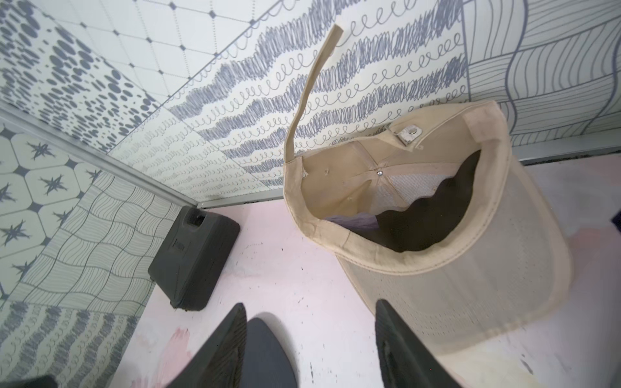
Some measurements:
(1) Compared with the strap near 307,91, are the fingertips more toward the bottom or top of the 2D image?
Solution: bottom
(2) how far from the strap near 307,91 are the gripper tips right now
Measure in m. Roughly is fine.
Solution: 0.23 meters
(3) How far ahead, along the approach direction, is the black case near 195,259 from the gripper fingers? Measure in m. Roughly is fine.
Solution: 0.28 meters
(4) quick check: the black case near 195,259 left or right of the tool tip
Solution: left
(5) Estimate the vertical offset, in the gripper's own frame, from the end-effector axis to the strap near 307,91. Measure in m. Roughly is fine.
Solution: up: 0.07 meters
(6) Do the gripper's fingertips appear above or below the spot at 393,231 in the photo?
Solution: below
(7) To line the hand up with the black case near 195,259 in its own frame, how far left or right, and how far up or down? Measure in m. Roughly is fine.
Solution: left: 0.24 meters and down: 0.23 meters
